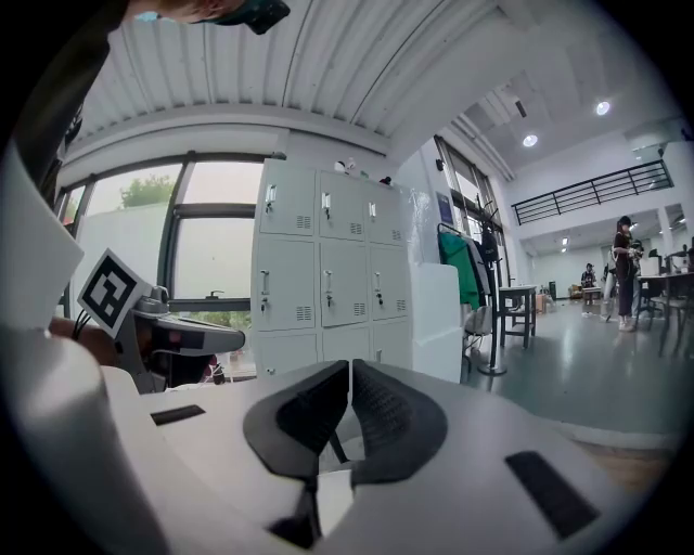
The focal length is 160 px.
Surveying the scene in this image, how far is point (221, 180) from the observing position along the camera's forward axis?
1236mm

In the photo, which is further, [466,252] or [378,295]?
[466,252]

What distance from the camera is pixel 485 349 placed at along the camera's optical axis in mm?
1776

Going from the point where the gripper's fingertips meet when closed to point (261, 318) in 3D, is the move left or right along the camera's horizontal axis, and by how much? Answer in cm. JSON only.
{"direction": "left", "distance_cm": 39.7}

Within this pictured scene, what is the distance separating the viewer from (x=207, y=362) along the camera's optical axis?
0.516ft

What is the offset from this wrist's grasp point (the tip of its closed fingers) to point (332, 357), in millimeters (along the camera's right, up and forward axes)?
(-91, -354, 688)

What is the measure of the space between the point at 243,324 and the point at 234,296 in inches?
9.89

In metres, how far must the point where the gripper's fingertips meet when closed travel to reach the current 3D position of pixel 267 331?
0.71

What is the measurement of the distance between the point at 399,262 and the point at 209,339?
1.02 m

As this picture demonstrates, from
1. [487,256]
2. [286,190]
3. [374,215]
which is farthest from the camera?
[487,256]

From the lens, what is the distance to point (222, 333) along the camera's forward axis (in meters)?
0.15

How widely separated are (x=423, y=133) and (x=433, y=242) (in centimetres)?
119.1

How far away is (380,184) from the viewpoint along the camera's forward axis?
40.94 inches

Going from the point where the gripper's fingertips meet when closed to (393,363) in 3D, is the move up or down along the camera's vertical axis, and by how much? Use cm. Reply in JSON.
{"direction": "down", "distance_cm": 48.2}

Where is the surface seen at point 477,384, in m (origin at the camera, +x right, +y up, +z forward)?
(1.092, -0.920, 1.065)

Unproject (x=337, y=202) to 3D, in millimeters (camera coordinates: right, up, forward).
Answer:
(-79, 436, 891)

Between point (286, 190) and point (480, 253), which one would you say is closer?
point (286, 190)

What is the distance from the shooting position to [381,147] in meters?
1.61

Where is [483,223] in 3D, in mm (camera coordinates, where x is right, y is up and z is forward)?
(1332, 551, 1359)

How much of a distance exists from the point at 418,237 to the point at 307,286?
2.919 ft

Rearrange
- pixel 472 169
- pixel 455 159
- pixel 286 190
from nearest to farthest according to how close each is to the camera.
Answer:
pixel 286 190, pixel 455 159, pixel 472 169

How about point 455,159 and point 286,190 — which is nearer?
point 286,190

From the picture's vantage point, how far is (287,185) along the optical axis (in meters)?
0.78

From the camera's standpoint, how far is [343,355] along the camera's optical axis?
82.0cm

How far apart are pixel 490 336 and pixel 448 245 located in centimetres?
151.8

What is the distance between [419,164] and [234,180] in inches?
92.69

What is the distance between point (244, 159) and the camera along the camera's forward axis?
52.34 inches
